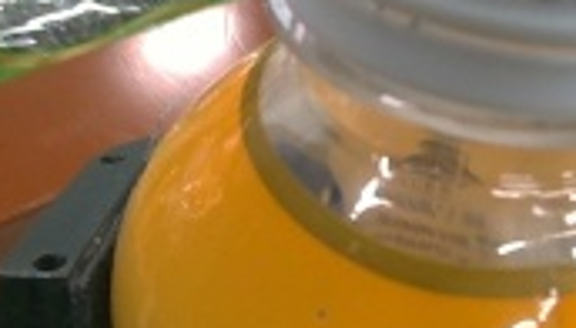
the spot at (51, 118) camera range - 19 centimetres.
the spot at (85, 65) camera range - 20 centimetres.
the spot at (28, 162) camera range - 18 centimetres.
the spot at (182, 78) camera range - 20 centimetres.
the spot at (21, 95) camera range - 19 centimetres.
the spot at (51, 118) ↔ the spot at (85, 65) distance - 2 centimetres.
